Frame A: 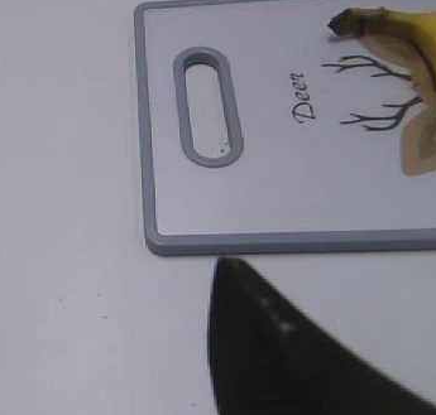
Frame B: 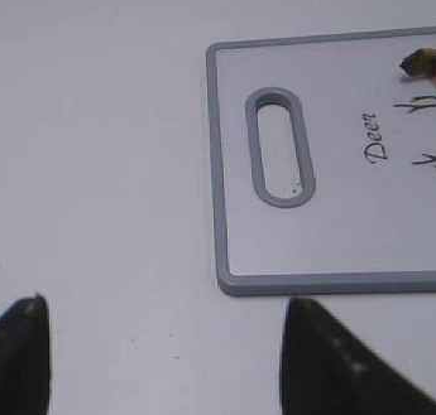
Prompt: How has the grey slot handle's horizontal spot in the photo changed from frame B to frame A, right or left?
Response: Left

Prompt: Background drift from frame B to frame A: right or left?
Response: Left

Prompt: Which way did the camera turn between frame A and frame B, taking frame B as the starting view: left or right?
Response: Right

